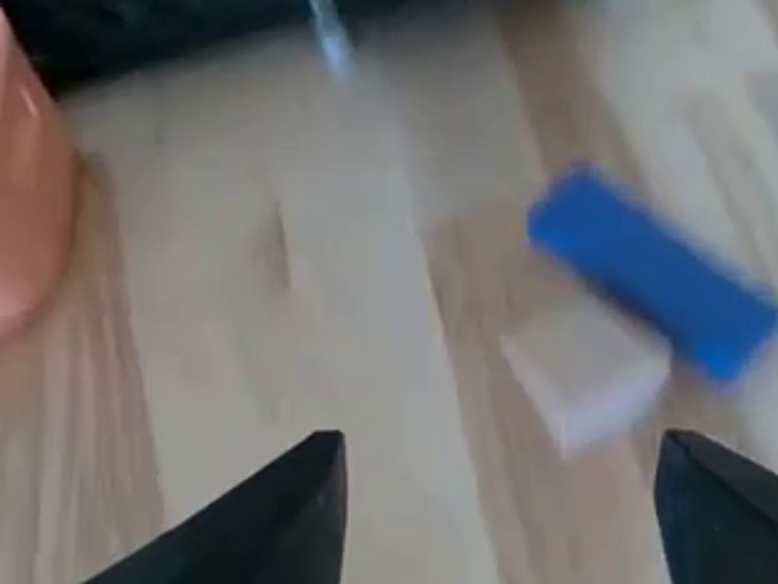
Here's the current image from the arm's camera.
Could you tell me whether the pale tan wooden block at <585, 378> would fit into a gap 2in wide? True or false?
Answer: true
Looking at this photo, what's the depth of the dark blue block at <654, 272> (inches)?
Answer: around 9.4in
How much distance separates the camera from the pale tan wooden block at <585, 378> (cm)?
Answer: around 23.3cm
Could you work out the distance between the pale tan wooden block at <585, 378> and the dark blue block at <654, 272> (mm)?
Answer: around 39mm
